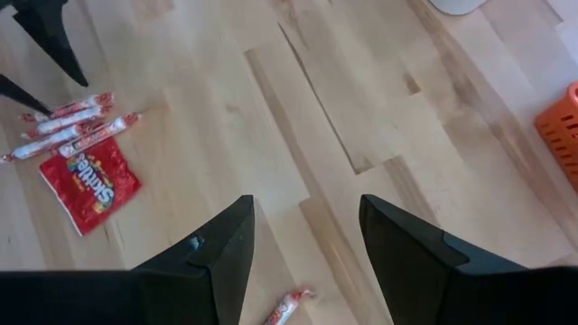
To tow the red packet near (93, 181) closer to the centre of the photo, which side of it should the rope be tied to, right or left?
right
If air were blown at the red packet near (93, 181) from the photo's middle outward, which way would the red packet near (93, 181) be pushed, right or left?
left
